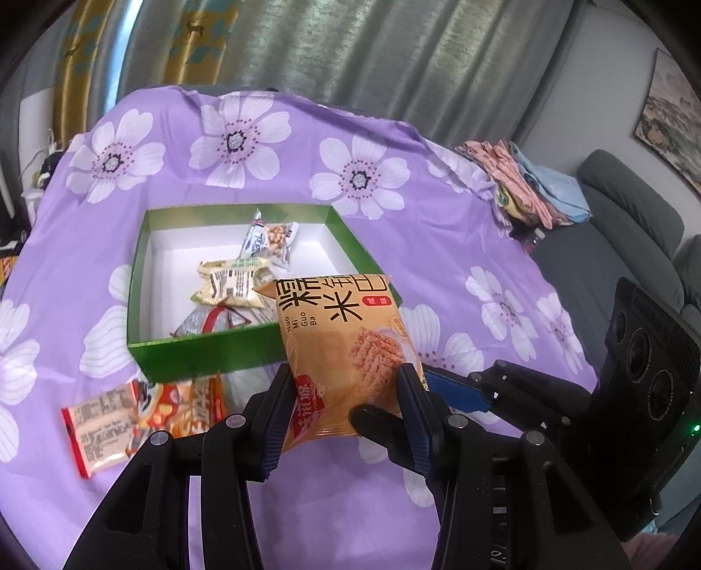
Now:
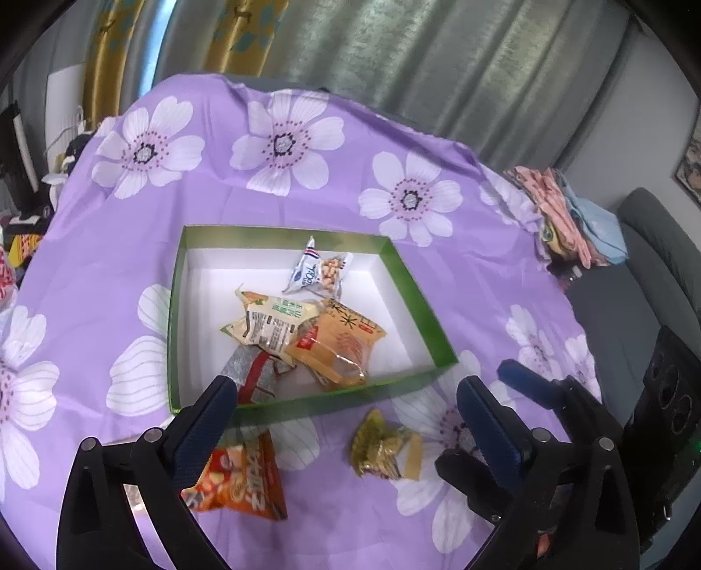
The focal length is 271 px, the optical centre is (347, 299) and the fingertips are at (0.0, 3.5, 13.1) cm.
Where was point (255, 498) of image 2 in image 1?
[200, 427]
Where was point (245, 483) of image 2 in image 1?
[191, 414]
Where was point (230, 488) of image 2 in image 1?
[180, 423]
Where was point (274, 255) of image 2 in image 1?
[228, 231]
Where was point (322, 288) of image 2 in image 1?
[271, 253]
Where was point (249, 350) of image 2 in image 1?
[206, 307]
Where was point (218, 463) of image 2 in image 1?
[168, 397]
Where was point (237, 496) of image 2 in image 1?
[185, 429]
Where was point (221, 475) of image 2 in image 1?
[169, 407]
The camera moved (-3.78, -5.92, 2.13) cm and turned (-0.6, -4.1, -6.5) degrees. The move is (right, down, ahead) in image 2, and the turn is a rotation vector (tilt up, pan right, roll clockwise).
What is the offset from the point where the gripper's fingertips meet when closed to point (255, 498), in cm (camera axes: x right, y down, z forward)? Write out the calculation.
Same point in image 1: (200, 427)
Lens distortion: too large to triangulate
Depth by eye ≈ 14.0 cm
Right of the camera ≈ -6.3 cm
Down from the camera ≈ 13.5 cm
From the fingertips = (right, down, depth) - fingertips = (-6.3, 13.5, 14.0) - (0.0, 3.5, 13.1) = (-6.3, 10.0, 0.9) cm
Would closing now pinch that exact spot? no
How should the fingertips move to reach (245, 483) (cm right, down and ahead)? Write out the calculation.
Same point in image 1: (191, 414)
Lens distortion: too large to triangulate
Depth by eye ≈ 14.4 cm
Right of the camera ≈ -7.0 cm
Down from the camera ≈ 12.6 cm
From the fingertips = (right, down, depth) - fingertips = (-7.0, 12.6, 14.4) - (0.0, 3.5, 13.1) = (-7.0, 9.1, 1.3) cm
Would closing now pinch that exact spot? no
